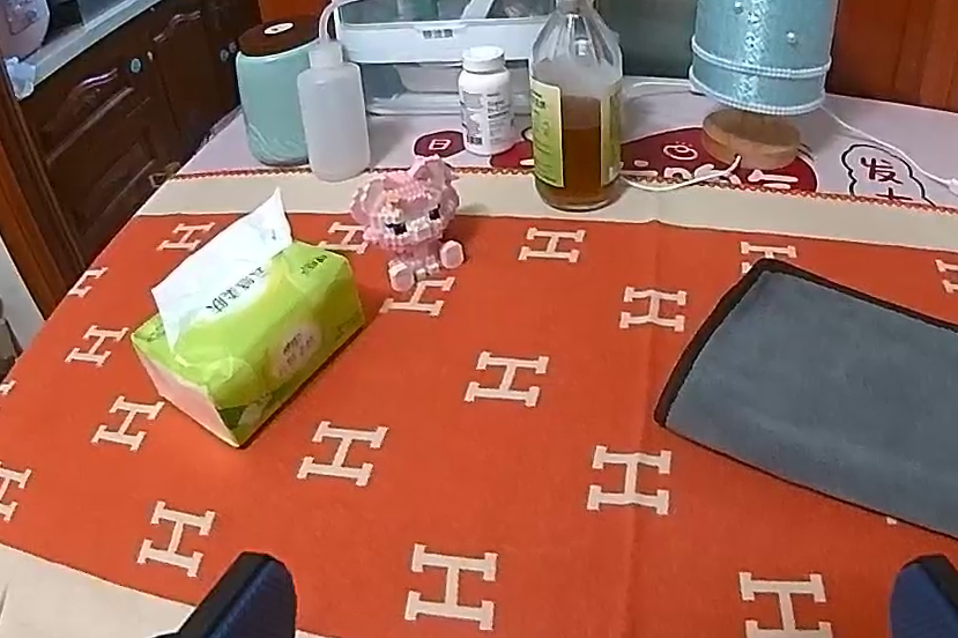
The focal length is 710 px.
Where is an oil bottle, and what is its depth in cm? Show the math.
Location: (577, 109)
Opposite edges: (529, 86), (623, 86)
Apparent span = 623 - 529 = 94 px
True span ≈ 7.3 cm
Distance = focal length × true span / apparent span = 710 × 7.3 / 94 = 55.1 cm
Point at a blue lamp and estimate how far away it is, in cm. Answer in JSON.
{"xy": [767, 22], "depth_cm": 55.2}
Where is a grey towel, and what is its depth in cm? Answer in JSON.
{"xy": [889, 409], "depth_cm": 42.7}
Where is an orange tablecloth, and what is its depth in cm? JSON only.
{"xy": [544, 502], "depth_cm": 39.3}
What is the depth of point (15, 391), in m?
0.443
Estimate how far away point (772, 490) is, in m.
0.395
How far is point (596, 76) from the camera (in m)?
0.520
